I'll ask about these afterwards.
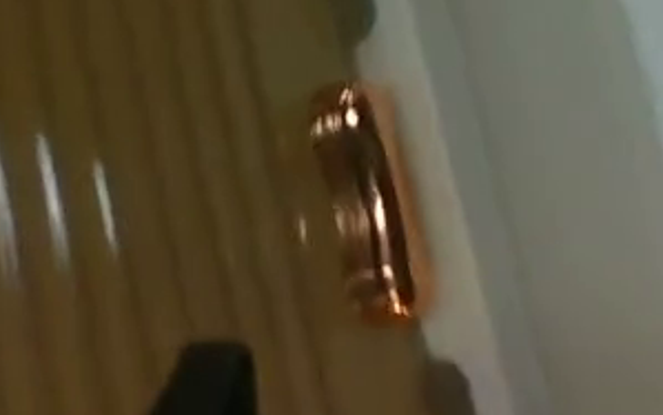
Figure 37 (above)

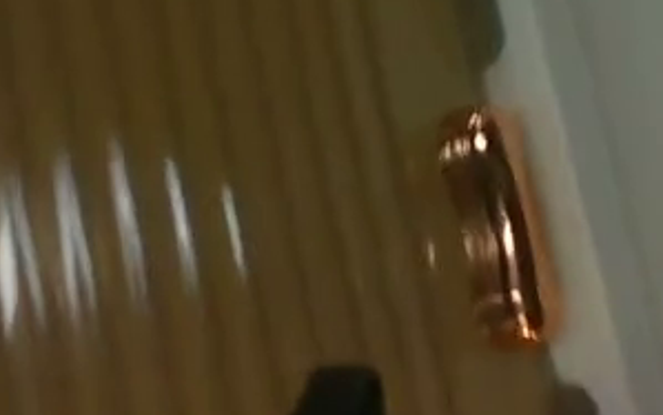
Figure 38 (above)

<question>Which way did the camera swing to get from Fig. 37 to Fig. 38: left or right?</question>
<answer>Left.</answer>
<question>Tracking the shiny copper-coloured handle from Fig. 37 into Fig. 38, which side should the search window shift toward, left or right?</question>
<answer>Right.</answer>
